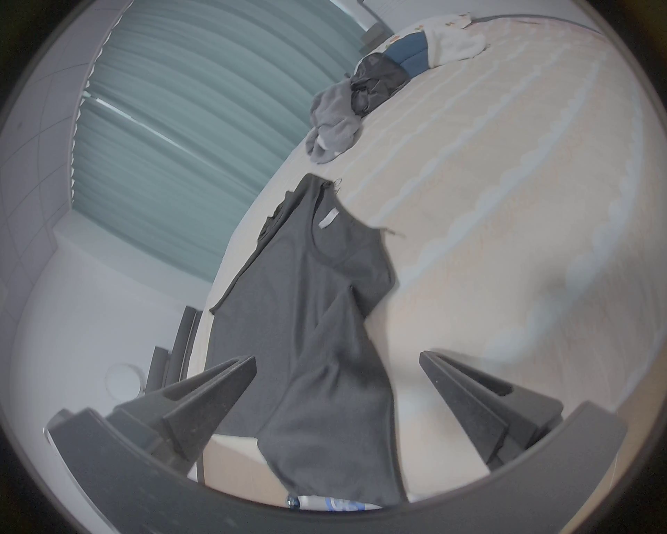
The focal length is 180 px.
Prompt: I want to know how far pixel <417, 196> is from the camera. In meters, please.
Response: 0.151

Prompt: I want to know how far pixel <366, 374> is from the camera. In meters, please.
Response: 0.110

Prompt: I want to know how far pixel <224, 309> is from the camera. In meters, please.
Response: 0.501

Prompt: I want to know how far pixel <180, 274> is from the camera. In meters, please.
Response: 1.969

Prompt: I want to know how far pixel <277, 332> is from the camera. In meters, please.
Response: 0.219

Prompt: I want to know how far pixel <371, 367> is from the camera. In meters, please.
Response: 0.111

